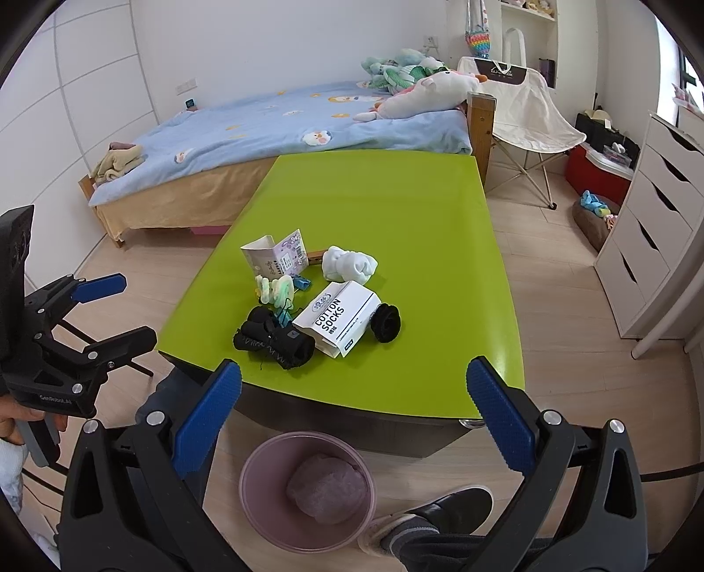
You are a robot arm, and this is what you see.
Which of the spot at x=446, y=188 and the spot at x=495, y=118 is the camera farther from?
The spot at x=495, y=118.
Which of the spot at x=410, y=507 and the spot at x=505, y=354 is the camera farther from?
The spot at x=410, y=507.
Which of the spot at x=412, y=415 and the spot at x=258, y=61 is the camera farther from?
The spot at x=258, y=61.
